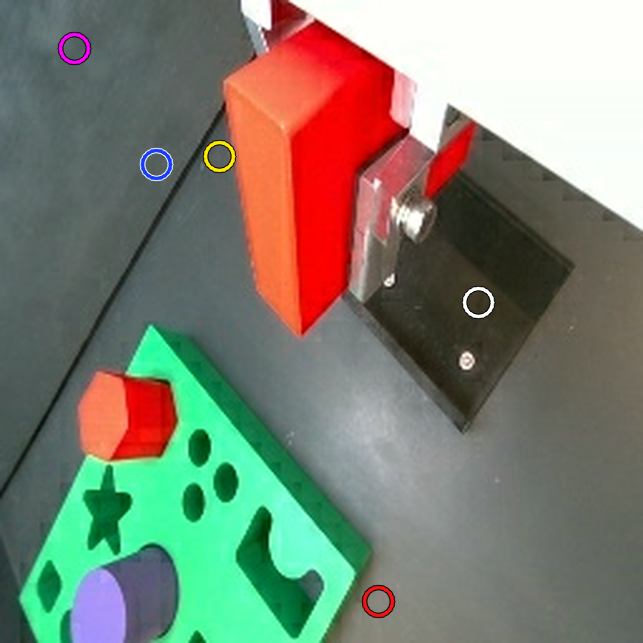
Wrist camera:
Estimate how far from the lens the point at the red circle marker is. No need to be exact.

29 cm

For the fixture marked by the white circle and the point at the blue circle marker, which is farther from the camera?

The point at the blue circle marker

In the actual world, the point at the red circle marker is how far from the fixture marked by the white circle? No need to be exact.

18 cm

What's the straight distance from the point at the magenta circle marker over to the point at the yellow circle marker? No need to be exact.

14 cm

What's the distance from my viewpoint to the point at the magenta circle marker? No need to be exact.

35 cm

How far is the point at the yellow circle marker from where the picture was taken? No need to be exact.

40 cm

